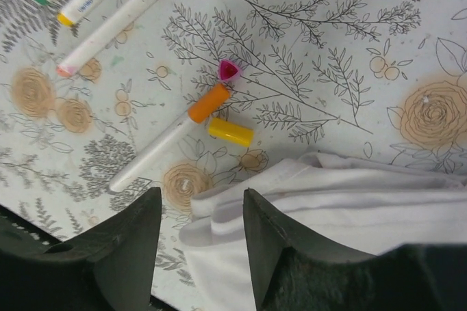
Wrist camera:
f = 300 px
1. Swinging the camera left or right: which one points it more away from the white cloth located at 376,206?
Left.
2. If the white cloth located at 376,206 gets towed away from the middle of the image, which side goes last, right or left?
Left.
